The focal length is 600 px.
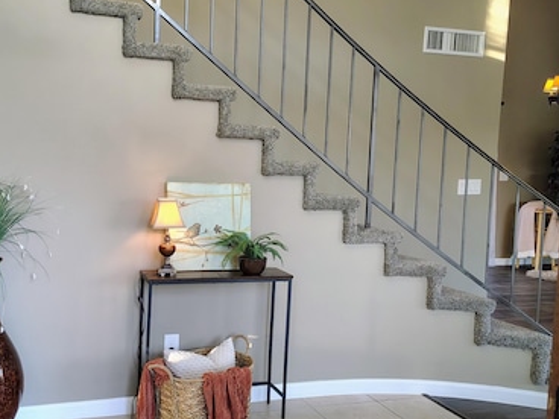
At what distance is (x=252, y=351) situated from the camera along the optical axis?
11.6 feet

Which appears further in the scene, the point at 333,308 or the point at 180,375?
the point at 333,308

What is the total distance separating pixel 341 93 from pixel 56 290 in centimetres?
276

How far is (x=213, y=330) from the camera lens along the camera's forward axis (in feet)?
11.3

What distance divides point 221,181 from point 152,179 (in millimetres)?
392

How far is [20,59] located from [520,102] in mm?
6184

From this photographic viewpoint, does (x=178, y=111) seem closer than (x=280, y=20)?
Yes

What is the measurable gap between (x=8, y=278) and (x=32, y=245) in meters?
0.21

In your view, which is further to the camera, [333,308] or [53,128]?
[333,308]

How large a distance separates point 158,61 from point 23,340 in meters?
1.62

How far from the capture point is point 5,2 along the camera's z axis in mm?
2813

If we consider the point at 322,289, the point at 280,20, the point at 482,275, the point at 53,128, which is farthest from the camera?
the point at 482,275

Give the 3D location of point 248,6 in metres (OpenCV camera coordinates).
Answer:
(-0.24, -1.48, 4.45)

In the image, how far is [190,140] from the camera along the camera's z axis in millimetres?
3253

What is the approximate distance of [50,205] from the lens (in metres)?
2.98

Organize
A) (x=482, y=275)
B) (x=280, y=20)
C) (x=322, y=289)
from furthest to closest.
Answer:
1. (x=482, y=275)
2. (x=280, y=20)
3. (x=322, y=289)

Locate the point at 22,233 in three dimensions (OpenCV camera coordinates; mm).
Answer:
(-1303, 119, 2921)

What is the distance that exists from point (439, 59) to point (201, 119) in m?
2.65

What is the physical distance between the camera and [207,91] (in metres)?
3.23

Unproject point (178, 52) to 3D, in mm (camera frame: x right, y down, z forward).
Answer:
(-536, -827, 3158)

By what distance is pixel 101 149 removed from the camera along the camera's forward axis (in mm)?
3055

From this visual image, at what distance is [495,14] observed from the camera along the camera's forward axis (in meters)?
5.31

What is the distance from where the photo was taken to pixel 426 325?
12.8 ft
